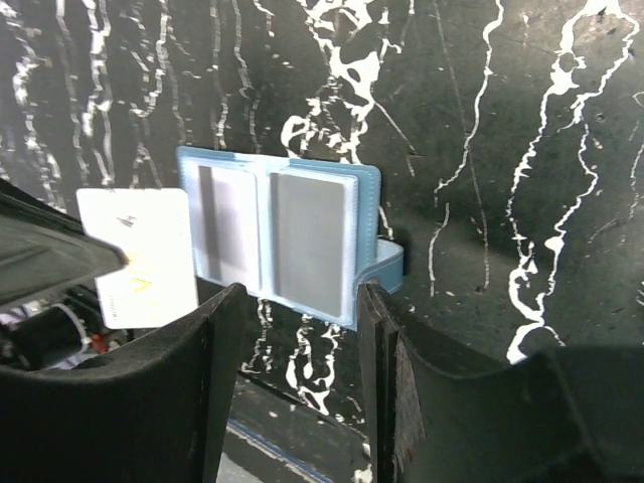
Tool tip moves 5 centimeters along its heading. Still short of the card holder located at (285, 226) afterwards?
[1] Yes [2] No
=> [1] Yes
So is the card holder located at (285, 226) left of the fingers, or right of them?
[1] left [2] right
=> [1] left
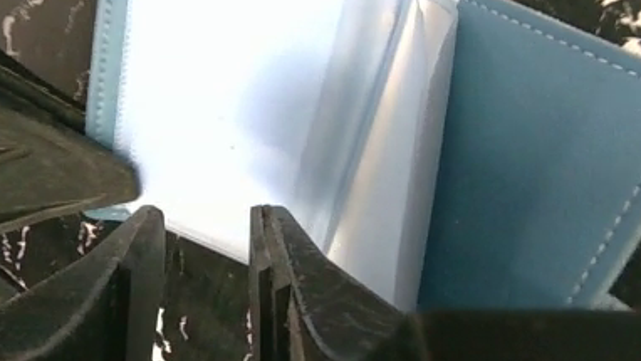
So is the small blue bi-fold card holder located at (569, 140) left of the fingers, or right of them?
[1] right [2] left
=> [1] right
